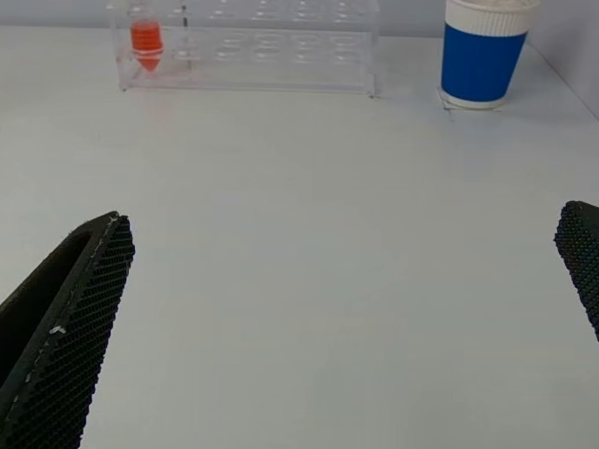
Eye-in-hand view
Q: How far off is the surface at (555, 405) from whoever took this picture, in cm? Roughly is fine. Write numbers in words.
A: twenty-six centimetres
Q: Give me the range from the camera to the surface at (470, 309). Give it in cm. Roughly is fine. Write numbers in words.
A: thirty-one centimetres
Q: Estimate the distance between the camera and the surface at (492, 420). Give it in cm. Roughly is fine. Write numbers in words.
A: twenty-five centimetres
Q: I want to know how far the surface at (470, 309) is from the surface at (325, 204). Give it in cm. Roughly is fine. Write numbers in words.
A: twelve centimetres
